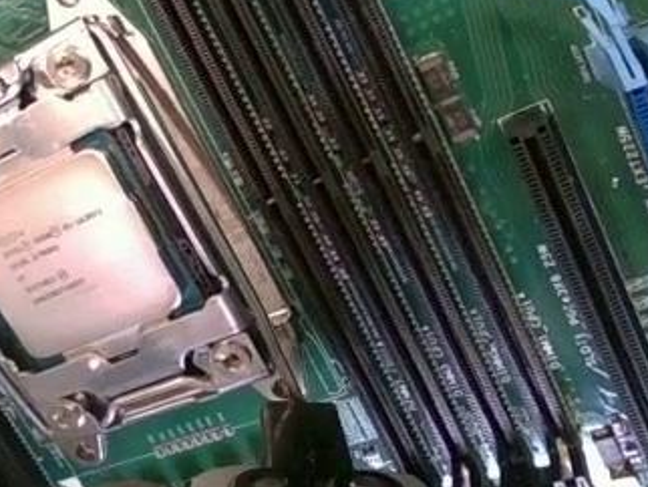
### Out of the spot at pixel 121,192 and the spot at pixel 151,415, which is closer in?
spot at pixel 121,192

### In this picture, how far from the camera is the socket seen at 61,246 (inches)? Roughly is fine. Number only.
6

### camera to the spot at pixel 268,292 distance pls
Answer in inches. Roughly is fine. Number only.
7

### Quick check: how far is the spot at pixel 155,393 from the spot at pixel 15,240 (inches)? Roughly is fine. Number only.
2

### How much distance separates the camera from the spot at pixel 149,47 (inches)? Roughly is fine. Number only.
6

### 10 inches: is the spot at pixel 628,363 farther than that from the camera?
No

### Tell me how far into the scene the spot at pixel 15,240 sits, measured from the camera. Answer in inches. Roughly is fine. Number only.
6

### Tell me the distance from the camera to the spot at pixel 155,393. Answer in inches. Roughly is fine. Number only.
7

